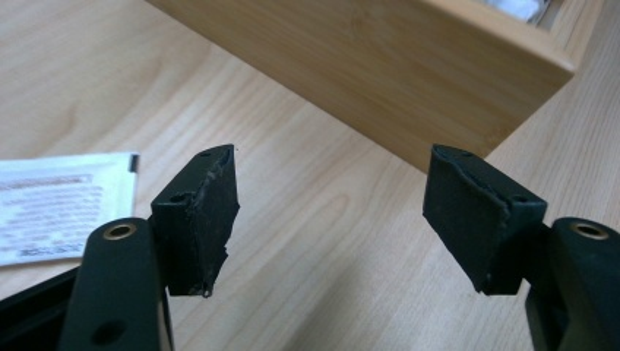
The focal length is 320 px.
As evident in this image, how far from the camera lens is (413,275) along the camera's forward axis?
0.431 feet

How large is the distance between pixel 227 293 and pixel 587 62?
0.886ft

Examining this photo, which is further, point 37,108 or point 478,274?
point 37,108

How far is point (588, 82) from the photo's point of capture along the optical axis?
0.205 meters

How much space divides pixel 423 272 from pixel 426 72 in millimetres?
80

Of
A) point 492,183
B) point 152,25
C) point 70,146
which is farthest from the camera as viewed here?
point 152,25

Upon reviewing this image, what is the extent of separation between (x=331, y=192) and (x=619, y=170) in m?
0.160

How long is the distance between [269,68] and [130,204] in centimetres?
9.6

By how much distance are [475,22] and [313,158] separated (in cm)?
8.5

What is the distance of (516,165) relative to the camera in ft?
0.540

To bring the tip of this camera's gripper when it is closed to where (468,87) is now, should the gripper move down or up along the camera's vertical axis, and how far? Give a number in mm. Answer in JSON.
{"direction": "up", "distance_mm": 33}

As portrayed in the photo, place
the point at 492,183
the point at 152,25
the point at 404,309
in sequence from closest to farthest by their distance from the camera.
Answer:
the point at 492,183 → the point at 404,309 → the point at 152,25

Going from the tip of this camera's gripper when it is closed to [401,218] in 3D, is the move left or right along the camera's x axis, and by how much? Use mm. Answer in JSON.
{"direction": "right", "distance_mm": 31}

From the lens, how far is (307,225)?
5.41 inches

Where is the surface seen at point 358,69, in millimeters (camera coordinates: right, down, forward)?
(21, -45, 136)

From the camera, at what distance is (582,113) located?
190 mm

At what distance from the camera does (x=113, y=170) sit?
14.1 cm

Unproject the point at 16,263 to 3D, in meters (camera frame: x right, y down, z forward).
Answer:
(-0.111, 0.033, 0.119)

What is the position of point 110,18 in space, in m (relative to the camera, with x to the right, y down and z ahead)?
(-0.120, -0.095, 0.189)

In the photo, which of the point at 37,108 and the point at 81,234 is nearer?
the point at 81,234

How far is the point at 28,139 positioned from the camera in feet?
0.475

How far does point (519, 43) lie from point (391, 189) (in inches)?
3.01

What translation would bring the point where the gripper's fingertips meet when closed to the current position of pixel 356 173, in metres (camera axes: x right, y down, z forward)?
(0.012, -0.003, 0.041)

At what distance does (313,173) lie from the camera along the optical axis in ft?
0.492

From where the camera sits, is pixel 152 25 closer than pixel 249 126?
No

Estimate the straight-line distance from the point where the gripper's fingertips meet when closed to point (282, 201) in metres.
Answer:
0.038

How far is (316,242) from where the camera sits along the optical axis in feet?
0.440
